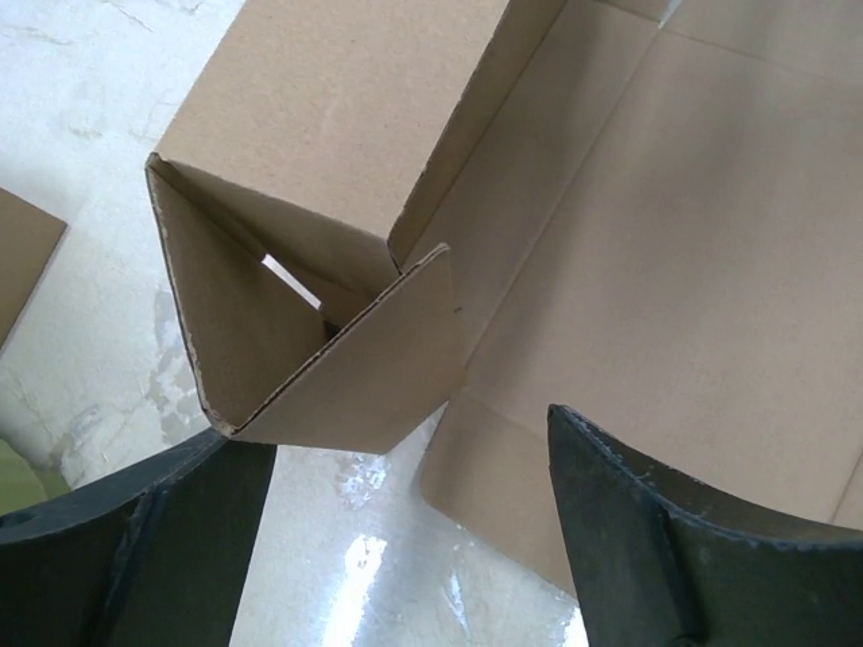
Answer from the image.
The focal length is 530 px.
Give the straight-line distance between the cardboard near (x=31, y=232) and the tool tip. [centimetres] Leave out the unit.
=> 28.7
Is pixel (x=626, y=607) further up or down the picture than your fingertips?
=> down
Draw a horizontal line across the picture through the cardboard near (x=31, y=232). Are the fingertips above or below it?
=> below
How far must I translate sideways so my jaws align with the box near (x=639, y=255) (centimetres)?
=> right 11.7
